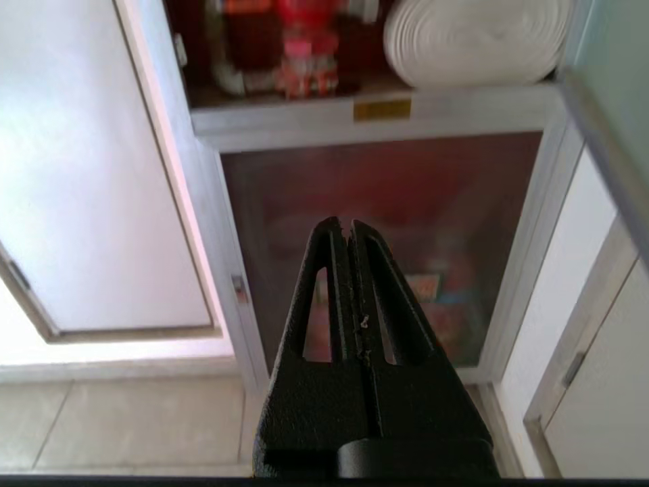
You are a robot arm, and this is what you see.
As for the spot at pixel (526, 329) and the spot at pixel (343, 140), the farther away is the spot at pixel (526, 329).
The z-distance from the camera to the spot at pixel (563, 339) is 855 millimetres.
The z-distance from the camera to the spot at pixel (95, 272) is 1206 millimetres.
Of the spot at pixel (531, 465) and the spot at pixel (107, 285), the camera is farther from the spot at pixel (107, 285).
